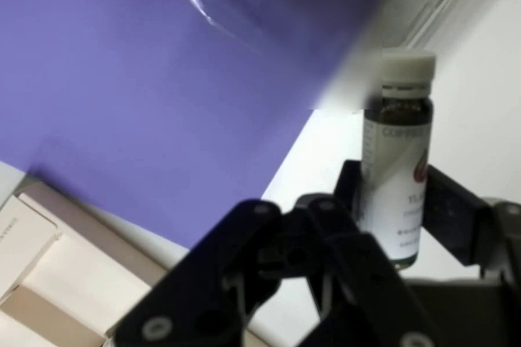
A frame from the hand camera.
[INFO] the pale beige compartmented box or the purple sheet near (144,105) farther away: pale beige compartmented box
[INFO] viewer distance to the bottle near (396,133) (millimetres): 143
[INFO] the bottle near (396,133) width estimate (millimetres): 23
[INFO] 3D distance between the bottle near (396,133) and the pale beige compartmented box near (48,279) (millimetres): 304
